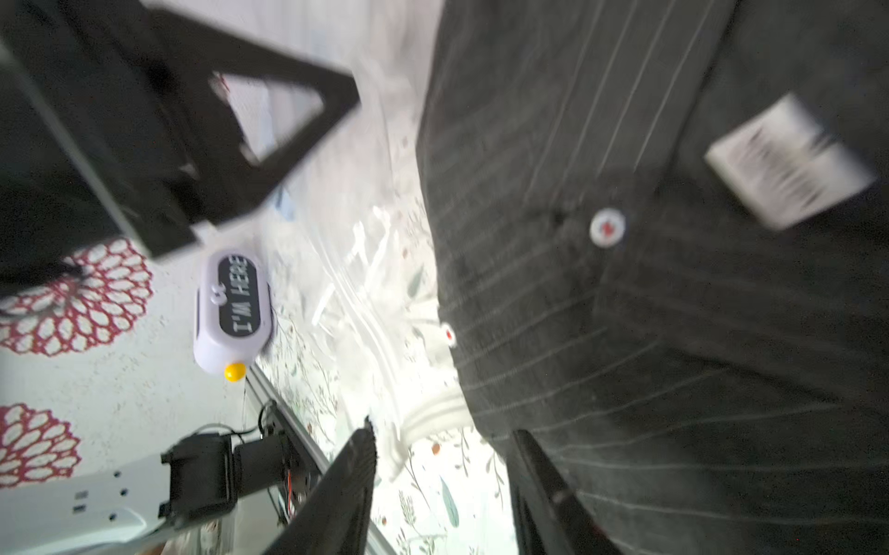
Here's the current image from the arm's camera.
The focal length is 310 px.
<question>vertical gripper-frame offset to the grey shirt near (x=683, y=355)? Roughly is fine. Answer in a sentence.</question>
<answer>The grey shirt near (x=683, y=355) is 19 mm up.</answer>
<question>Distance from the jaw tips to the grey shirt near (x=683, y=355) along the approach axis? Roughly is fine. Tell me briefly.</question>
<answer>Close to 18 mm.</answer>
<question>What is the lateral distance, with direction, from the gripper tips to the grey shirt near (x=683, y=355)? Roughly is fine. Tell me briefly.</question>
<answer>For the grey shirt near (x=683, y=355): 80 mm to the right.</answer>
